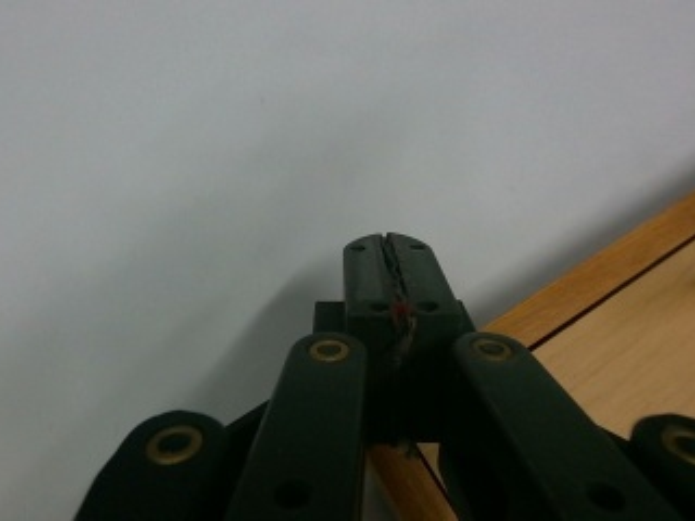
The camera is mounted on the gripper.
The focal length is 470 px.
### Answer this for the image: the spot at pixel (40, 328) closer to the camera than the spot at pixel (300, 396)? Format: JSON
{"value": false}

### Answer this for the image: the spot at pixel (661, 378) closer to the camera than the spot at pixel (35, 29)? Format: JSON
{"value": true}

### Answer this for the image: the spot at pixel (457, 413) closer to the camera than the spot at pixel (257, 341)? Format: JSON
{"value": true}

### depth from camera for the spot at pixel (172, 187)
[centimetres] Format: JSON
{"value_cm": 13.4}

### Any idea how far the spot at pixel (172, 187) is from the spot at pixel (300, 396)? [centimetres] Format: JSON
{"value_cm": 9.3}

